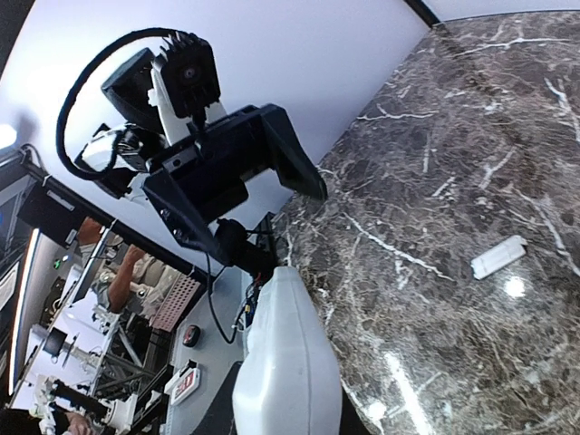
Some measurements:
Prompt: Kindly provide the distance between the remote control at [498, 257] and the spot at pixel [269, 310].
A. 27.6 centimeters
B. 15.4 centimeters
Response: A

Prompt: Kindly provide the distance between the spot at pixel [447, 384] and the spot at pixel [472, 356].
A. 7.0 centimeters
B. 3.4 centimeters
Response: B

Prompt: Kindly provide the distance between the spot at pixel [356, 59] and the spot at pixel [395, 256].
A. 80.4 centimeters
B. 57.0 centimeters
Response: B

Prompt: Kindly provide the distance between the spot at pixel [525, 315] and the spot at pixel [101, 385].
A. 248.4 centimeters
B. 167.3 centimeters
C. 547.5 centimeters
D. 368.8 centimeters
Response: D

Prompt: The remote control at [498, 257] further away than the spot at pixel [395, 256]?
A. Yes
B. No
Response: B

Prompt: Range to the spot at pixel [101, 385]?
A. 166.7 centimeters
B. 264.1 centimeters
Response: B

